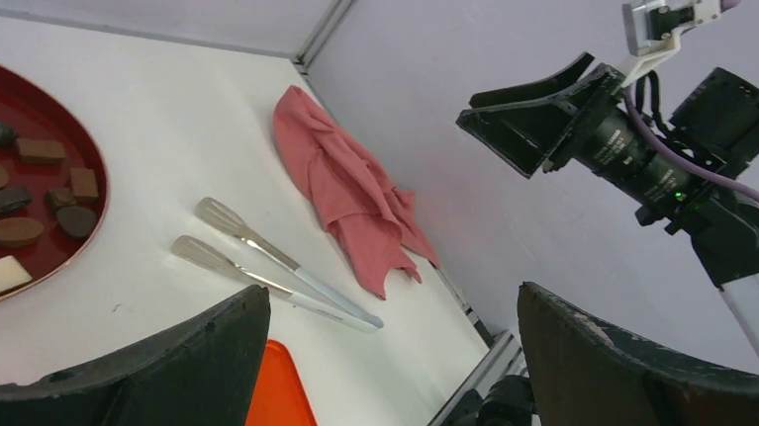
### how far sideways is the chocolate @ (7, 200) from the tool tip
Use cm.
left by 34.6

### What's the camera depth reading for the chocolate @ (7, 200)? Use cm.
37.9

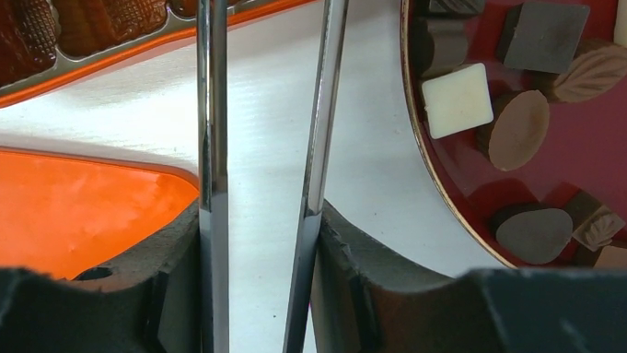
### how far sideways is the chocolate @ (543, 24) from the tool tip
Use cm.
right by 11.5

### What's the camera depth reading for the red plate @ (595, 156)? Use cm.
19.3

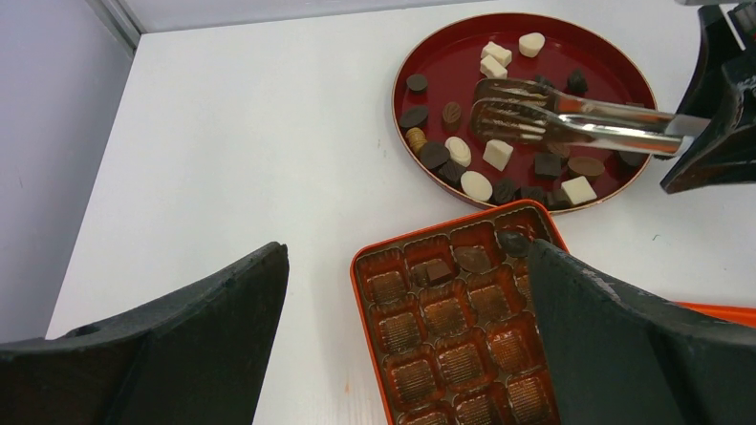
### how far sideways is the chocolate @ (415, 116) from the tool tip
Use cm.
right by 0.8

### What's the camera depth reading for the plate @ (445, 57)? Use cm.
53.7

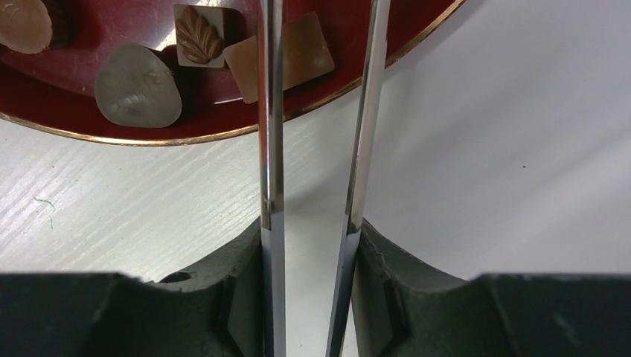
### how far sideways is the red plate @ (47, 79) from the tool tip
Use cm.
left by 10.8

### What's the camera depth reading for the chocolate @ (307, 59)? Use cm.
11.7

